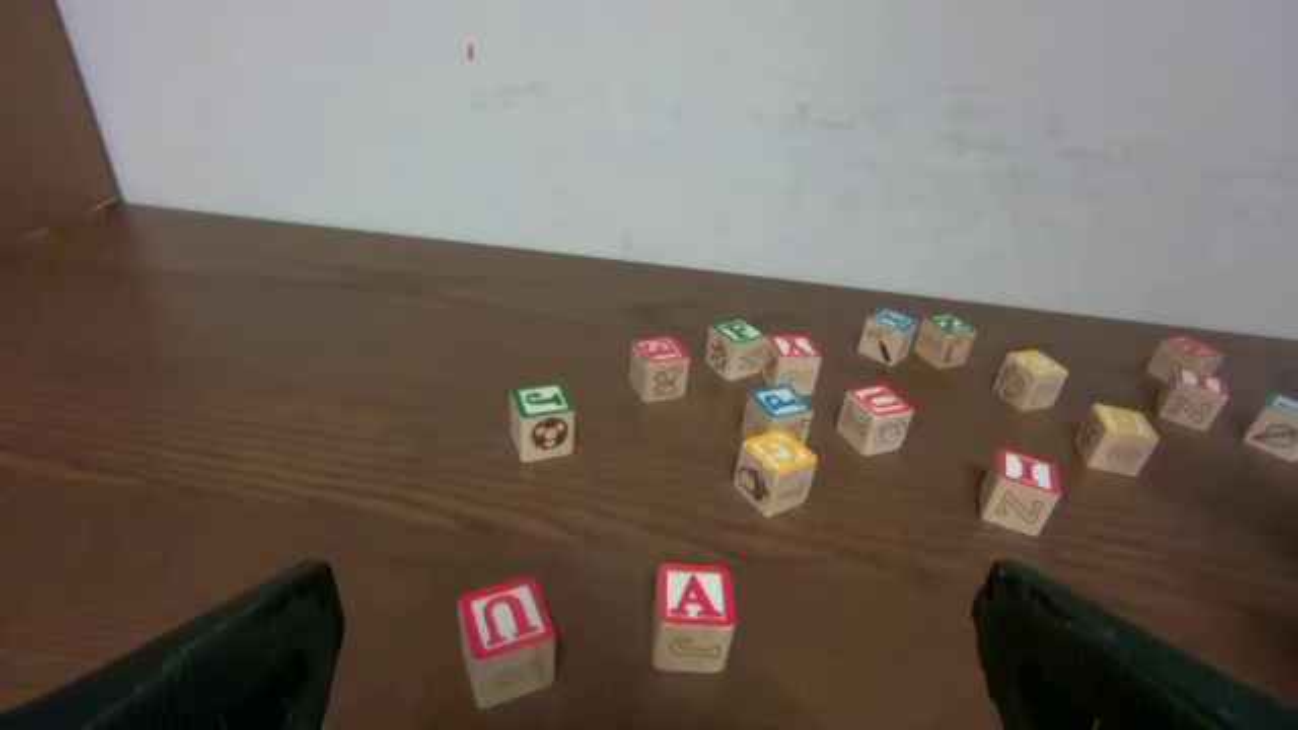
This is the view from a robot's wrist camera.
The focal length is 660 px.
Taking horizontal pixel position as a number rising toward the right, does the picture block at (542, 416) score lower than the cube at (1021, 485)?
yes
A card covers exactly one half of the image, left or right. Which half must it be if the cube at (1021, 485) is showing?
left
